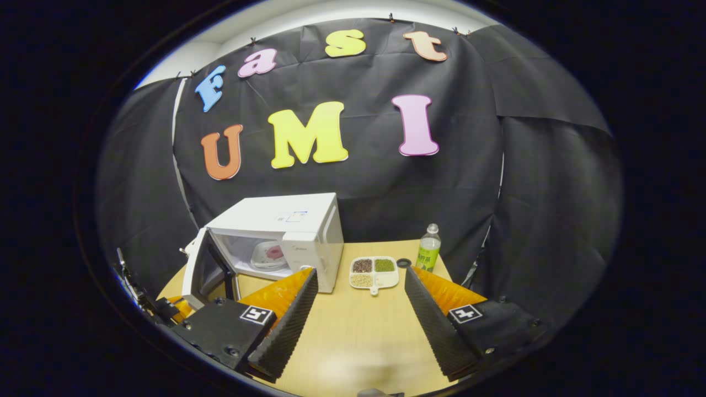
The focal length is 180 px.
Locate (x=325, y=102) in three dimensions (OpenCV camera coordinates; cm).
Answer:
(-13.5, -50.2, 65.6)

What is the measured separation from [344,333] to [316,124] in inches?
34.08

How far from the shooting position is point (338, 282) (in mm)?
525

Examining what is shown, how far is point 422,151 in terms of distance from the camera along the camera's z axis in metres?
0.684

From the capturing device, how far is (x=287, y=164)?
0.758 m

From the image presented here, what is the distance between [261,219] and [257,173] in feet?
1.383

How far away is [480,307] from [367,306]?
17.75 inches

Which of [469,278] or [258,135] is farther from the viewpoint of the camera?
[469,278]

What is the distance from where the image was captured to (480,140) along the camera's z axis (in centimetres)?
62.0

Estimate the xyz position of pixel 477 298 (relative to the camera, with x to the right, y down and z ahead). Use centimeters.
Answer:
(7.7, 6.9, 7.6)

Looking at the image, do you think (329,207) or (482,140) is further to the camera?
(482,140)

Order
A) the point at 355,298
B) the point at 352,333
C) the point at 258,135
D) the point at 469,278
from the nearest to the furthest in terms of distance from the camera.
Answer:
the point at 352,333
the point at 355,298
the point at 258,135
the point at 469,278

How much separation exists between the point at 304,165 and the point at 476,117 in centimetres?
85.2

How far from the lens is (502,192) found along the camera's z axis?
65.0 cm

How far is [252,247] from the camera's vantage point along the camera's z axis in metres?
0.633

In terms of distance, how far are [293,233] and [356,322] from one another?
0.318m

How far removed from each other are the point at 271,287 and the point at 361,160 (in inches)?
27.24

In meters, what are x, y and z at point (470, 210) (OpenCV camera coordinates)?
(0.580, 0.046, 0.752)

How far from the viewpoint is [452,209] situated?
0.762 m

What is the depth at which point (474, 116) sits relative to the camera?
1.900 feet

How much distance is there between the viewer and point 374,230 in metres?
0.849

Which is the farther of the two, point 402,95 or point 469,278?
point 469,278

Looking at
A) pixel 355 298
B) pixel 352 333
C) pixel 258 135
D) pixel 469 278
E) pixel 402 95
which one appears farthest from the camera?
pixel 469 278
